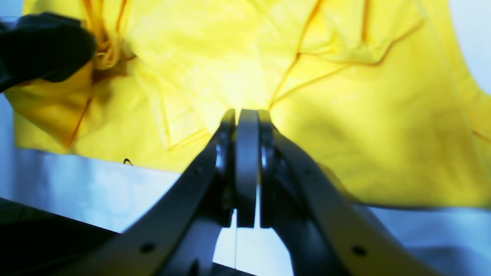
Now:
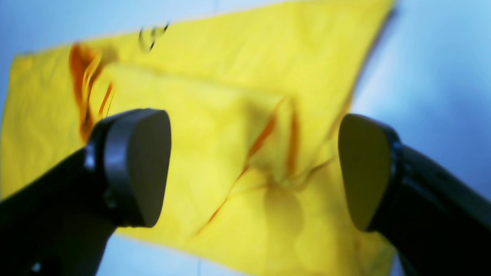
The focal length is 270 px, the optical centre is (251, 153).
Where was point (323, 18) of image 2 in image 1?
out of view
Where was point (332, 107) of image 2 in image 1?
out of view
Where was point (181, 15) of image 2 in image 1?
out of view
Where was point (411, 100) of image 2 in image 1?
out of view
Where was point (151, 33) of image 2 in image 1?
out of view
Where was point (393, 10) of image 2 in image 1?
out of view
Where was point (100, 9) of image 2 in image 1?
out of view
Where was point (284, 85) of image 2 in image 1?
out of view
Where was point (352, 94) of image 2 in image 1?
out of view
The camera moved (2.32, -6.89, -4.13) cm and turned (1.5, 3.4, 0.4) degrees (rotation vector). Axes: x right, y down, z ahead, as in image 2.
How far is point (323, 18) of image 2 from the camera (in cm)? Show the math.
In image 1: out of view, so can't triangulate
Estimated depth ≈ 20.7 cm
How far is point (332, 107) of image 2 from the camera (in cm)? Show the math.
In image 1: out of view, so can't triangulate
Estimated depth ≈ 20.0 cm
